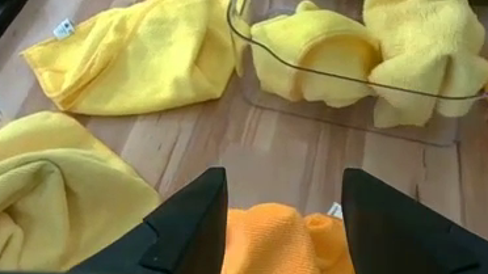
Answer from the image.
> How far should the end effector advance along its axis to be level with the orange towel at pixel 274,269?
13.1 cm
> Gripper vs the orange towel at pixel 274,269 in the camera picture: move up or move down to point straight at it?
Down
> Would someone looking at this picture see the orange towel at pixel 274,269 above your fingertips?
No
